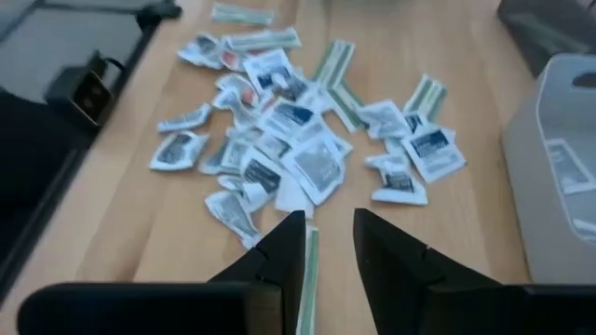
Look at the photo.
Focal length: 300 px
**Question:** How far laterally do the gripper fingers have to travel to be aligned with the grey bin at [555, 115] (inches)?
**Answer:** right 10 inches

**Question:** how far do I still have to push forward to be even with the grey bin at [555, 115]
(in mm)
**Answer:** 201 millimetres

